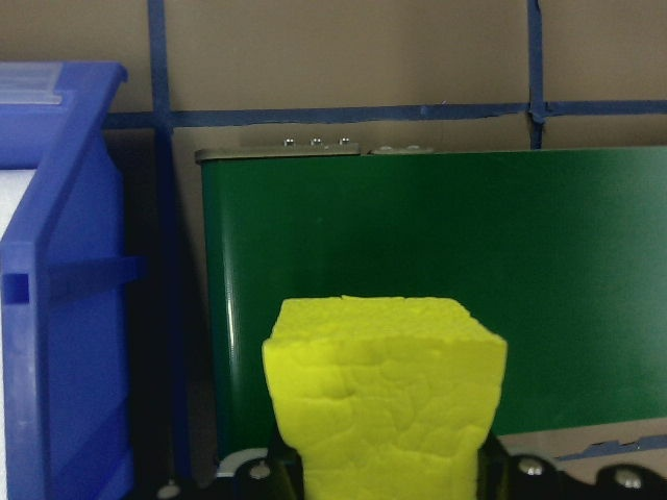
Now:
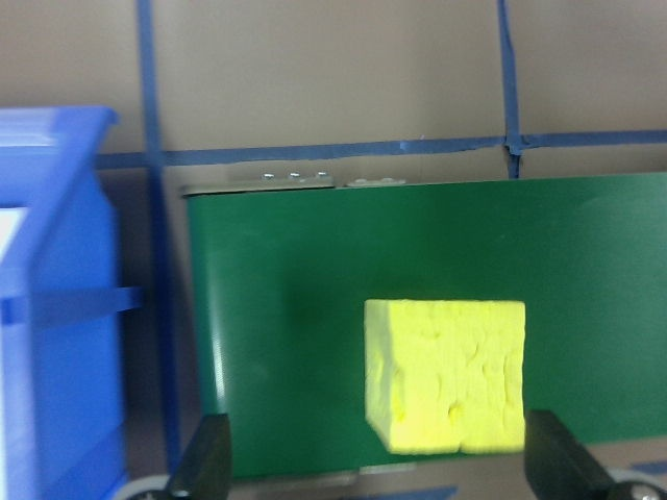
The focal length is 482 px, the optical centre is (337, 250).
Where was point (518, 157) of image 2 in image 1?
[541, 125]
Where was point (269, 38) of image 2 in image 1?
out of view
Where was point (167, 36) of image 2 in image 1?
out of view
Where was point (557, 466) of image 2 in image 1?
on the gripper
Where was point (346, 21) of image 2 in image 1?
out of view
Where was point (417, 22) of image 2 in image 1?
out of view
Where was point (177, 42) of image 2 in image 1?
out of view
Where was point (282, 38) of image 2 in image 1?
out of view
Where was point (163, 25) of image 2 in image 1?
out of view
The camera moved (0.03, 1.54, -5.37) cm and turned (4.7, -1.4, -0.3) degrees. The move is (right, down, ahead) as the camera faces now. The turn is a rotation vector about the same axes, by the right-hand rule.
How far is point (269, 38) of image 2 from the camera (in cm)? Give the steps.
Same point in image 1: out of view, so can't triangulate
Depth by eye ≈ 34.9 cm
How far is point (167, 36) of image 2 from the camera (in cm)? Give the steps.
Same point in image 1: out of view, so can't triangulate
Depth by eye ≈ 34.3 cm
